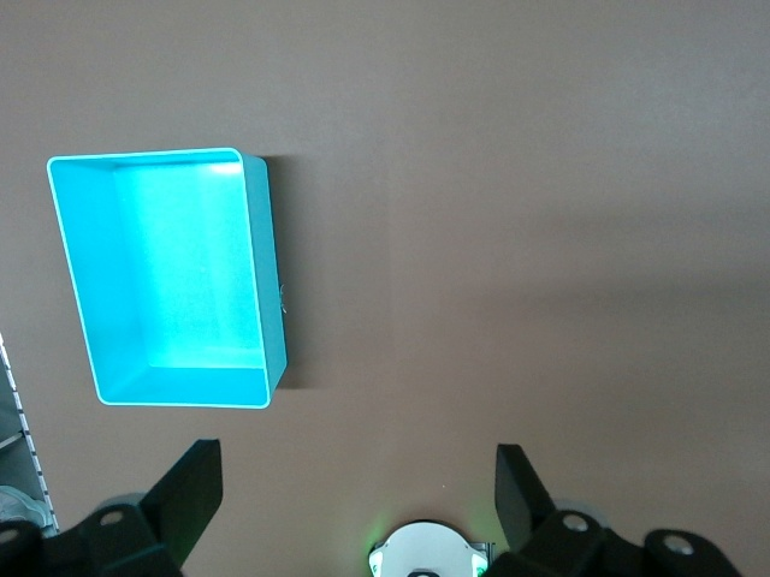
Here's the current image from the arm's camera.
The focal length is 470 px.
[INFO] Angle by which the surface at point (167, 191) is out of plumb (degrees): 90
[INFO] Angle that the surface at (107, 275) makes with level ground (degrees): 85
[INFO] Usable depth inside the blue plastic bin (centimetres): 9
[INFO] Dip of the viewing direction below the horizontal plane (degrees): 74
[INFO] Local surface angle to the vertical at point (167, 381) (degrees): 3
